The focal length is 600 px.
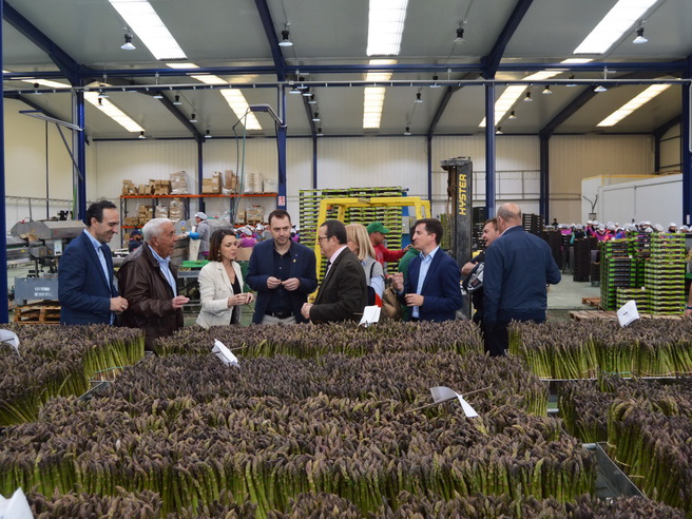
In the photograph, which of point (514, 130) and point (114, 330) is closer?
point (114, 330)

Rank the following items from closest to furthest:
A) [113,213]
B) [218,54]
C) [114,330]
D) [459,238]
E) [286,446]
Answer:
[286,446], [114,330], [113,213], [459,238], [218,54]

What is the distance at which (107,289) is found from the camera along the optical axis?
3844 millimetres

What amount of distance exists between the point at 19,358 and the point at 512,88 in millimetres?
16712

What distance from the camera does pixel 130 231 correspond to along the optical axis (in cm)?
1984

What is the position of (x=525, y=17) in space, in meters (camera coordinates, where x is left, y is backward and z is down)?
(-3.56, -11.79, -4.79)

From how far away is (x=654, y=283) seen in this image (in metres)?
9.15

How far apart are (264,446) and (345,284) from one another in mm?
2327

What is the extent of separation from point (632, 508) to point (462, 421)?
0.54 meters

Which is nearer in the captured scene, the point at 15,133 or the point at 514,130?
the point at 15,133

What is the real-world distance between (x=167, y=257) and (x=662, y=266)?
7.77 metres

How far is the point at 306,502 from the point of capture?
133 cm

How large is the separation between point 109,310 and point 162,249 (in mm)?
523

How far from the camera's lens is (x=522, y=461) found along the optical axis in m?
1.46

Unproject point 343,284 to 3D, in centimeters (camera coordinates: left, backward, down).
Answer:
(2, -391, 16)

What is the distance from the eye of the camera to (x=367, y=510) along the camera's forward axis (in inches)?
57.0

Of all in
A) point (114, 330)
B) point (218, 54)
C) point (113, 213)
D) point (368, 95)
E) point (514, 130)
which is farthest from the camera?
point (514, 130)

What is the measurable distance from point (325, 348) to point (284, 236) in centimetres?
170

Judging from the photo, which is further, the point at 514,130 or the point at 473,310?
the point at 514,130

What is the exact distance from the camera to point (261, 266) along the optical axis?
4433mm

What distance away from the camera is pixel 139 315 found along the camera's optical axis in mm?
3859

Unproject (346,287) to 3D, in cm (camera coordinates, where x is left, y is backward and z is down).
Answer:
(0, -390, 18)

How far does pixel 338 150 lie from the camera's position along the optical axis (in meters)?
21.8
